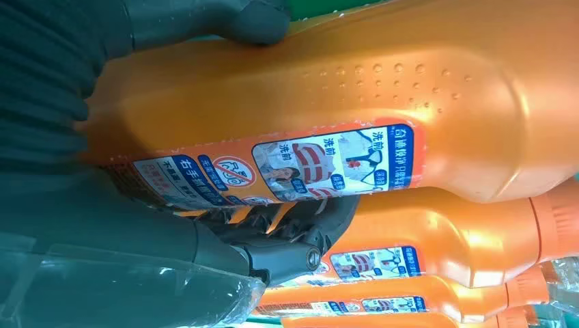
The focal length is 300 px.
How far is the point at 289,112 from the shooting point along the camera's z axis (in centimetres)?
10.3

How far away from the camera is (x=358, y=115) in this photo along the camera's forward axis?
100 millimetres

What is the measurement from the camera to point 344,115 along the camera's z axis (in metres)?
0.100

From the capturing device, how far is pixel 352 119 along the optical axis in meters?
0.100

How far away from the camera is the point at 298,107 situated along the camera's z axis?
10.2cm

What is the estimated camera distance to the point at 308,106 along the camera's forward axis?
101 millimetres

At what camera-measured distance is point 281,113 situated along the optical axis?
0.339 feet
